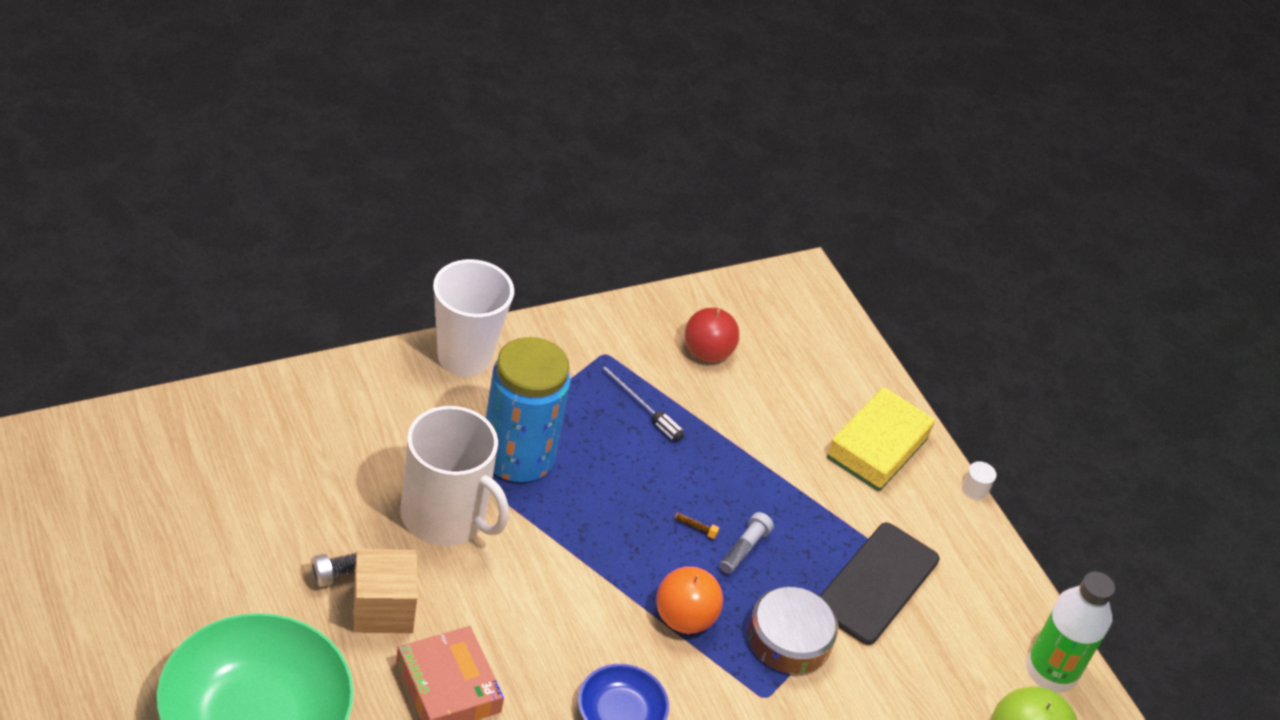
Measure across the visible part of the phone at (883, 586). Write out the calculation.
True size ~ 7.0 cm
Edges: (850, 560), (905, 604)
Size in pixels = sqrt((905 - 850)**2 + (604 - 560)**2) = 70 px
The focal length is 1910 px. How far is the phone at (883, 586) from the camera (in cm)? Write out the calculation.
Distance from the camera = focal length * true size / size in pixels = 1910 * 7.0 / 70 = 191.0 cm
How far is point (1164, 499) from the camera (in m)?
3.199
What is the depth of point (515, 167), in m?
3.513
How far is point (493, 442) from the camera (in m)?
1.852
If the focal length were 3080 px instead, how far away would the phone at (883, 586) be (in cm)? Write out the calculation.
Distance from the camera = focal length * true size / size in pixels = 3080 * 7.0 / 70 = 308.0 cm
